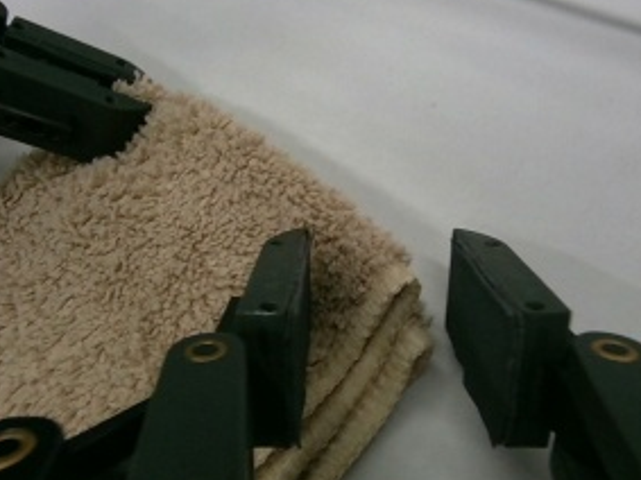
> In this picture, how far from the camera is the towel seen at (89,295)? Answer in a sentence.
The camera is separated from the towel seen at (89,295) by 11 cm.
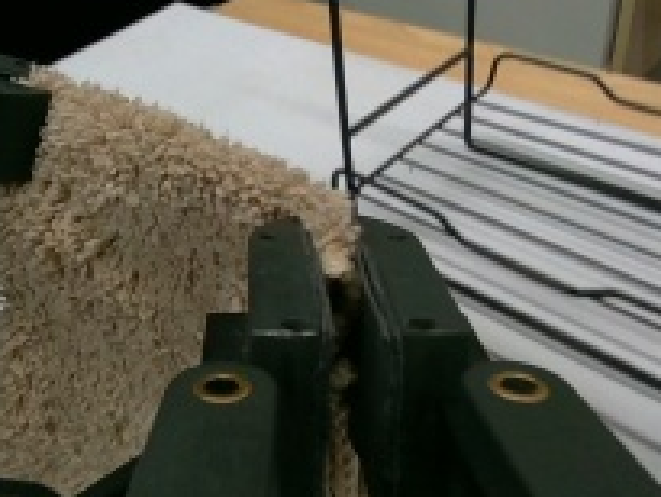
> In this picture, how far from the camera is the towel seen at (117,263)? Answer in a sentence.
The camera is separated from the towel seen at (117,263) by 15 cm.
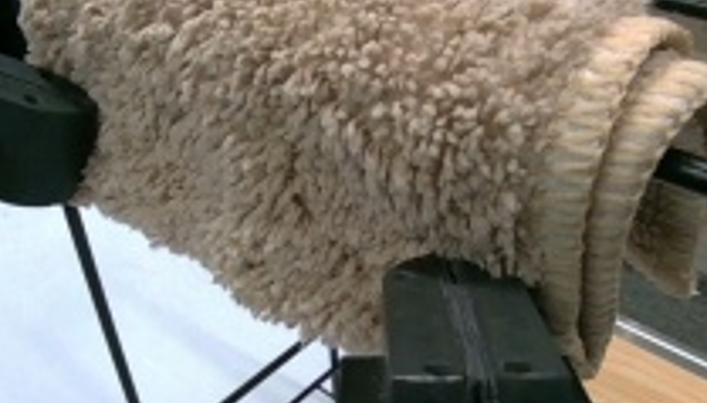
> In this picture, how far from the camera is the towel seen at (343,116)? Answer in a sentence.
The camera is separated from the towel seen at (343,116) by 12 cm.
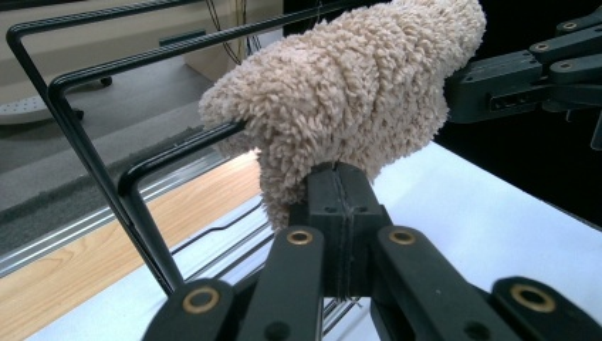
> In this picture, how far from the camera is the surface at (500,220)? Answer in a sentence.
The camera is separated from the surface at (500,220) by 41 cm.
